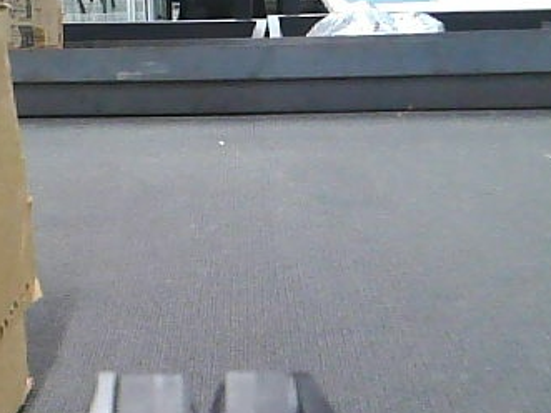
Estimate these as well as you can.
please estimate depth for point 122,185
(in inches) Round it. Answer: ~29in
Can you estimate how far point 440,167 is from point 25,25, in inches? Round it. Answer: ~22in
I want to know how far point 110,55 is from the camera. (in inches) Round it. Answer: ~39in
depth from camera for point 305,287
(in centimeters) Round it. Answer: ~53cm
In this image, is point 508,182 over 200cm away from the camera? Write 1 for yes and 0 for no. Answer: 0
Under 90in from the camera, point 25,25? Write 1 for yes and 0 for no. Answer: 1
